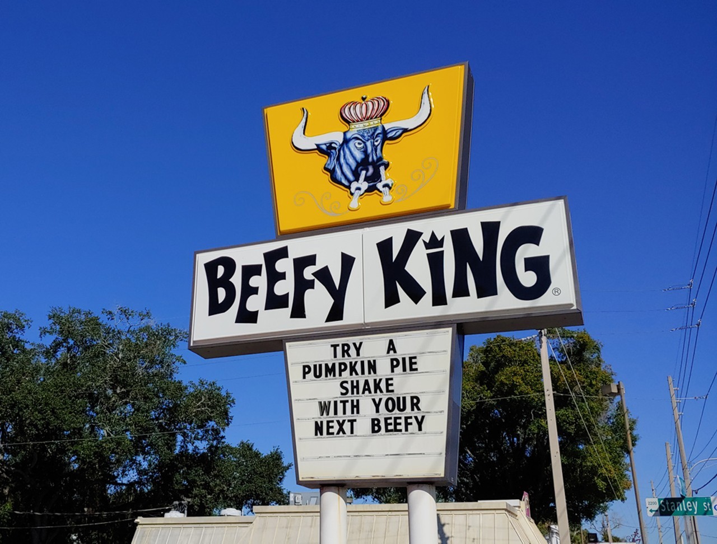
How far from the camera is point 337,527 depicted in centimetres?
855

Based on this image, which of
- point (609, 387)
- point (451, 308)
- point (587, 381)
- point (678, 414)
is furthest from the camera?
point (587, 381)

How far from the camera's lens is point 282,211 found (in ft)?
32.5

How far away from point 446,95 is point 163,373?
94.1 ft

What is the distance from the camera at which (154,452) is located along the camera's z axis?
1288 inches

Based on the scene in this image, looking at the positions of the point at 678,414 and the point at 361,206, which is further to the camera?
the point at 678,414

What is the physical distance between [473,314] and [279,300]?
2.60 meters

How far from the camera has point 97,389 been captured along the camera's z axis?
32.5 m

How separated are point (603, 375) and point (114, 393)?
25.5 metres

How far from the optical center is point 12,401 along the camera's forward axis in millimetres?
30375

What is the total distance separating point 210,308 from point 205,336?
0.40 m

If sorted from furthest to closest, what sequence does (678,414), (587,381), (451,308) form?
(587,381), (678,414), (451,308)

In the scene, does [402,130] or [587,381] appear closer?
[402,130]

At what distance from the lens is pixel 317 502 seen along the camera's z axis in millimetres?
32031

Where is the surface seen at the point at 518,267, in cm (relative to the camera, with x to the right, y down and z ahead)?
(189, -6, 842)

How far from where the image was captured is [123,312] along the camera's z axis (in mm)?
36000

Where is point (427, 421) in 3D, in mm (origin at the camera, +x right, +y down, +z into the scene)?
(805, 1743, 8273)

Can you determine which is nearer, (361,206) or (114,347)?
(361,206)

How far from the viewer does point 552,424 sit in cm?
1831

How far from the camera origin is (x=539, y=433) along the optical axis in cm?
3762

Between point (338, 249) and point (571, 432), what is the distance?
97.8 feet

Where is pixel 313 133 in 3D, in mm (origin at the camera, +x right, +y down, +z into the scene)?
(-633, -1946, 9984)

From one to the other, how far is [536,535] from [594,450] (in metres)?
17.8
